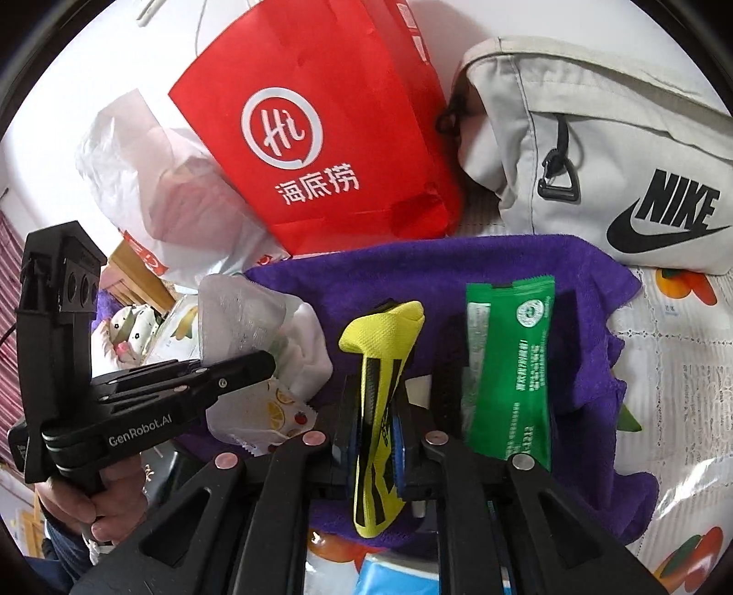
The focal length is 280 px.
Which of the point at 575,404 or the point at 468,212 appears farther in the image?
the point at 468,212

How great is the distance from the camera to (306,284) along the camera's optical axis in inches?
10.87

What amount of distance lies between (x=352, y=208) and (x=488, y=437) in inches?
8.69

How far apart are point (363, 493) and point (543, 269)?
0.605 feet

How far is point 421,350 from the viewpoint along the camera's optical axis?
0.202 meters

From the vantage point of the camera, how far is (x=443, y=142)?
208 mm

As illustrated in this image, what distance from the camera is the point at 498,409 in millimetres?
114

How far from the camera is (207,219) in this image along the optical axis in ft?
0.976

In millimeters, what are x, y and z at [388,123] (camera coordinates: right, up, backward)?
(11, 138, -174)

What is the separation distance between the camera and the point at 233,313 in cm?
16.3

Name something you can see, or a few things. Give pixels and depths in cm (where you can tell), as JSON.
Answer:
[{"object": "green sachet", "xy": [512, 371], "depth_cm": 12.3}, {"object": "towel", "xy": [526, 261], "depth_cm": 18.5}, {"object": "mesh cloth", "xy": [238, 311]}]

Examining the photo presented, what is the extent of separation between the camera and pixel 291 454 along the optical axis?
0.067 m

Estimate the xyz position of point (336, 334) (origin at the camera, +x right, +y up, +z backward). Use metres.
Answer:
(-0.031, -0.020, -0.241)

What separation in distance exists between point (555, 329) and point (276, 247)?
34.2cm

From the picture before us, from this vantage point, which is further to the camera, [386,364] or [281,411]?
[281,411]

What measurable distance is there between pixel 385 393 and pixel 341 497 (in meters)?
0.039

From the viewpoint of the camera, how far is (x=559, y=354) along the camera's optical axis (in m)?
0.143

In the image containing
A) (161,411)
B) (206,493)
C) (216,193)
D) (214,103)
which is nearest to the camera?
(206,493)
